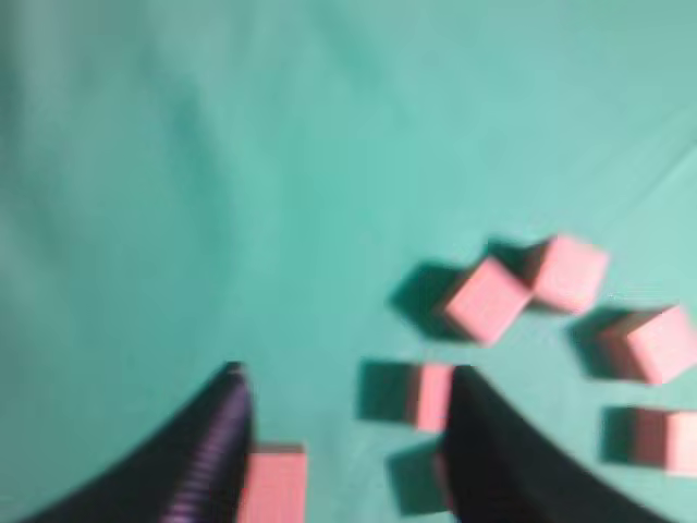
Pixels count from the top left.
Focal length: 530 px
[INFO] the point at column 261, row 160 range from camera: 28 cm
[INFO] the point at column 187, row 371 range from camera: 26 cm
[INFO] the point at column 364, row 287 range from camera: 28 cm
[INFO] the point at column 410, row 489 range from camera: 27 cm
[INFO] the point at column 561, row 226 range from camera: 30 cm
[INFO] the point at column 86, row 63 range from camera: 27 cm
